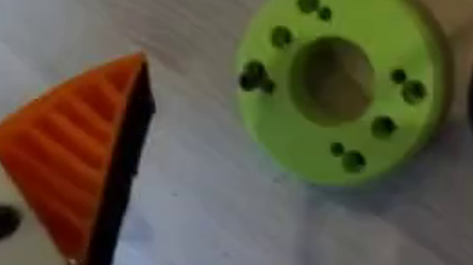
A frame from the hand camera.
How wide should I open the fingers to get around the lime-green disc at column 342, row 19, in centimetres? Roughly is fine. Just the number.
9

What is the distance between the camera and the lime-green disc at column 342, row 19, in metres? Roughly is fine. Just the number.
0.27

